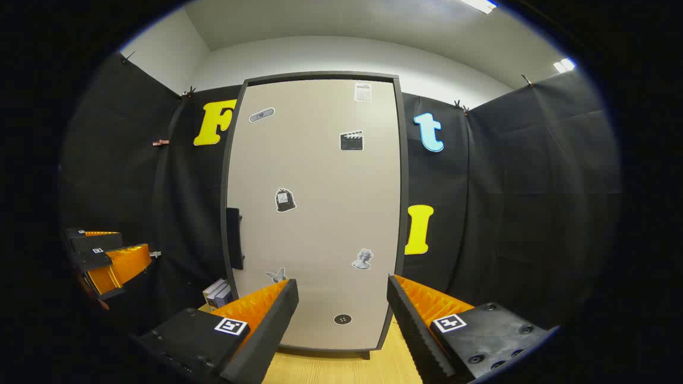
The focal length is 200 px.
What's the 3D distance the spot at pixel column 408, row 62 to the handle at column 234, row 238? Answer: 68.1 inches or so.
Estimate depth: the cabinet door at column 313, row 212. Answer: Estimated at 14.8 inches.
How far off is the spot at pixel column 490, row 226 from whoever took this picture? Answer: Somewhere near 27.6 inches.
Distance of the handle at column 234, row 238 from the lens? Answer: 14.2 inches.
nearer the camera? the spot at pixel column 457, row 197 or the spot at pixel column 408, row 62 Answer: The spot at pixel column 457, row 197 is closest.
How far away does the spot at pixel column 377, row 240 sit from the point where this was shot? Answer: Roughly 14.9 inches from the viewpoint.
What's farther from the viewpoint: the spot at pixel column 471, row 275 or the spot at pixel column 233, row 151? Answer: The spot at pixel column 471, row 275, I'd say.
